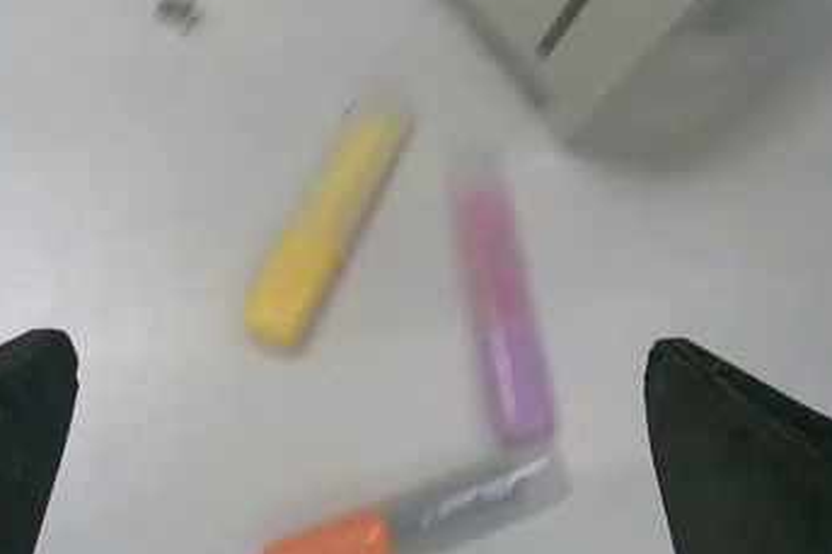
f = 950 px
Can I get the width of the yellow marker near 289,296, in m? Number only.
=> 0.024
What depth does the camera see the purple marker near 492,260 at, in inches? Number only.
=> 15.0
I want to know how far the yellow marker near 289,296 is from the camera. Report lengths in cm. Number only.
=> 35.3
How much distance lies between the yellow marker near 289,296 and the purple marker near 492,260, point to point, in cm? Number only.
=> 8.5
